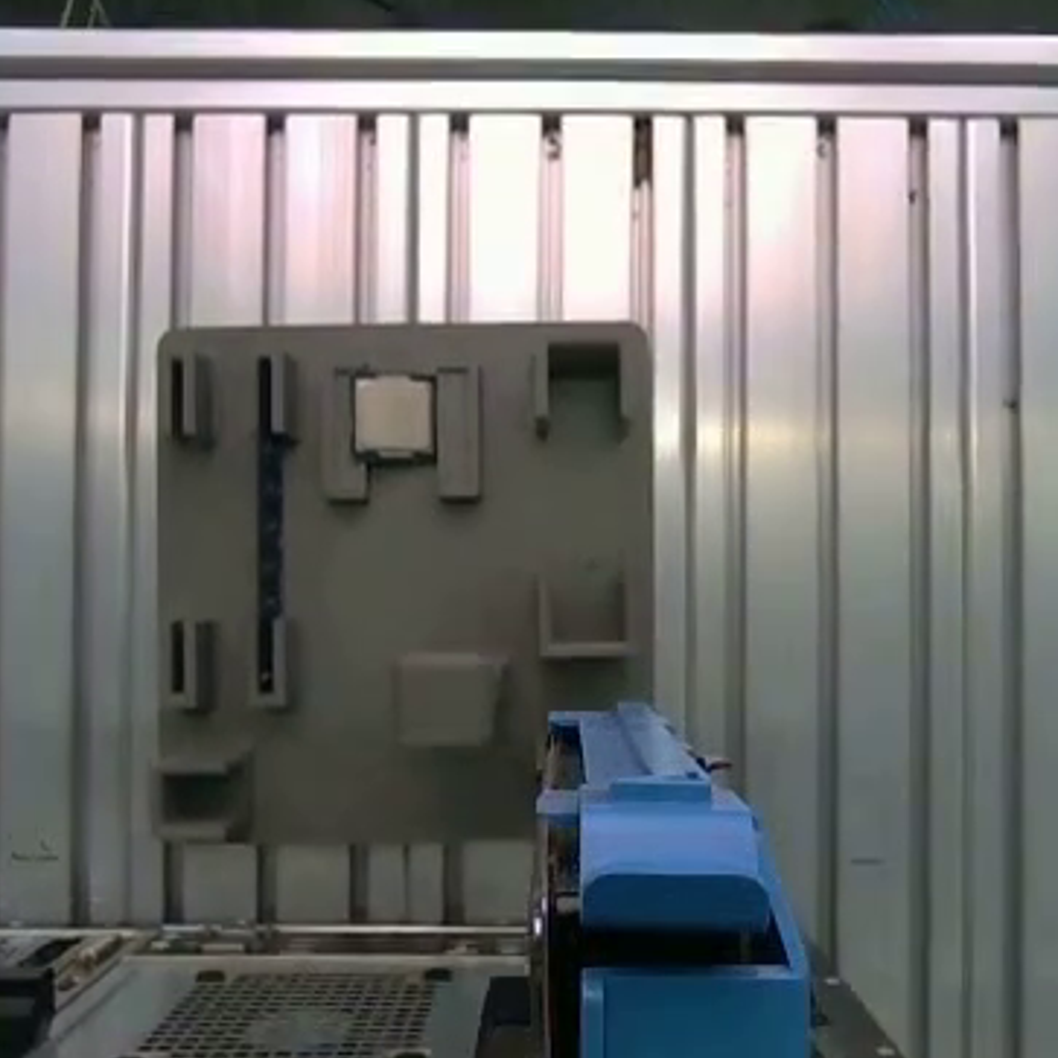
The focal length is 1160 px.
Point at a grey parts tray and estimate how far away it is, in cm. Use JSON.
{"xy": [406, 520], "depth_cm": 48.7}
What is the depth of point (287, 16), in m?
1.350
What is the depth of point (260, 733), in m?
0.485
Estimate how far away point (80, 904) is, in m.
0.492
